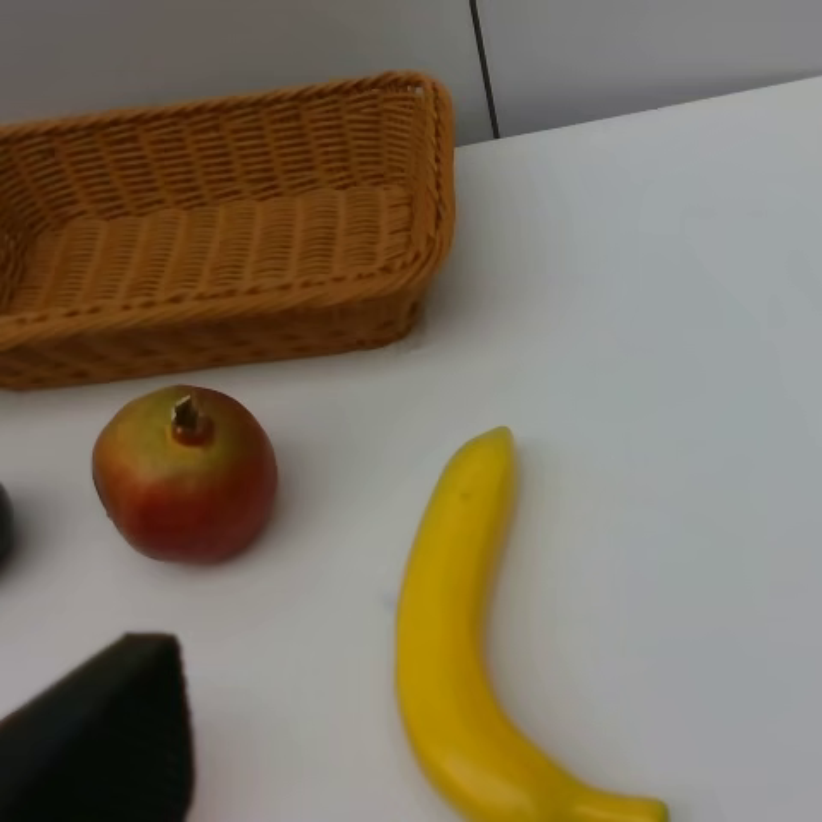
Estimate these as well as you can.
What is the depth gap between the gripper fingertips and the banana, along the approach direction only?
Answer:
0.233 m
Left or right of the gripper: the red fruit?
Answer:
left
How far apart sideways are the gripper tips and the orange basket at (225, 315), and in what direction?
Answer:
left by 0.151 m
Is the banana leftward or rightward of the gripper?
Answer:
left
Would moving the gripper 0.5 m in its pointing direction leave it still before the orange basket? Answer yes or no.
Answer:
no
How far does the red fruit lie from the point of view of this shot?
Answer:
0.412 m
